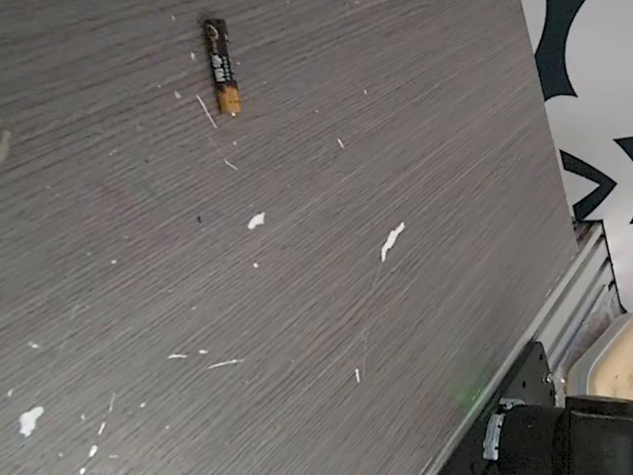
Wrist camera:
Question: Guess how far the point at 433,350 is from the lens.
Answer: 476 mm

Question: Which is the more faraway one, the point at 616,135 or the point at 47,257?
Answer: The point at 616,135

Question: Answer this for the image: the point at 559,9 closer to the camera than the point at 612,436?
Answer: No

